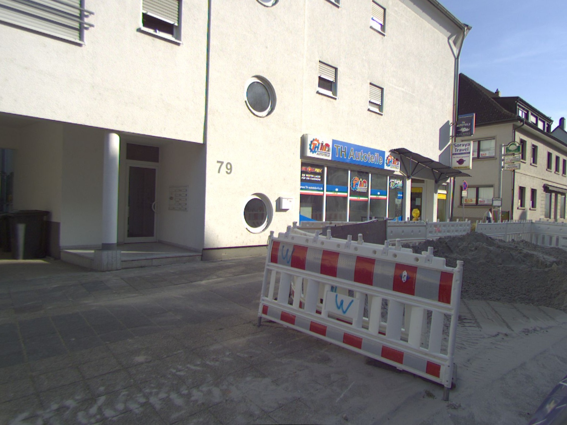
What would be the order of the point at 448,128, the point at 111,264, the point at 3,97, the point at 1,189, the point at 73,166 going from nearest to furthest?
the point at 3,97
the point at 111,264
the point at 73,166
the point at 1,189
the point at 448,128

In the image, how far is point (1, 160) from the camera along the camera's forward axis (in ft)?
42.5

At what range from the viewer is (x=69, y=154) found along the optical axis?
801cm

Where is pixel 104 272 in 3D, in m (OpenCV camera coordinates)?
(-3.31, 1.06, 6.54)

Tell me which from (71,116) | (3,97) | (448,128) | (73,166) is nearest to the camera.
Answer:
(3,97)

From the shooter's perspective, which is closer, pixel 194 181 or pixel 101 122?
pixel 101 122

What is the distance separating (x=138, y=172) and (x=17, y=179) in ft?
10.6

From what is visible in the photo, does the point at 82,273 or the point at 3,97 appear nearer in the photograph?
the point at 3,97

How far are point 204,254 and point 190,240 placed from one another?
2.43 ft

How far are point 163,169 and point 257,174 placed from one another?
2.82 metres

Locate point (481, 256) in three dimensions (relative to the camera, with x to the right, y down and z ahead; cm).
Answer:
(371, 79, 655)

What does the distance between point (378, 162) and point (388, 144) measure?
1.10 meters

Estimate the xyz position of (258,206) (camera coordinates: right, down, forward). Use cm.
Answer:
(-76, -19, 1073)

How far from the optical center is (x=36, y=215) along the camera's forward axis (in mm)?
7939

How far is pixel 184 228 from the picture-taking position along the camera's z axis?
28.6 ft

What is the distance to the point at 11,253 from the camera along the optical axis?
27.0 ft

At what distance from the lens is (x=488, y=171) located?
942 inches

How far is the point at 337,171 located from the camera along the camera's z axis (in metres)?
15.7

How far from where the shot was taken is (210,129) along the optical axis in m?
7.93

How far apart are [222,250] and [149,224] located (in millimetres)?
3562

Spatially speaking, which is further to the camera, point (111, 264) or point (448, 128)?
point (448, 128)

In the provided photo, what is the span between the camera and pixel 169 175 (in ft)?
31.2

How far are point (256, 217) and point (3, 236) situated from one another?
21.0 ft
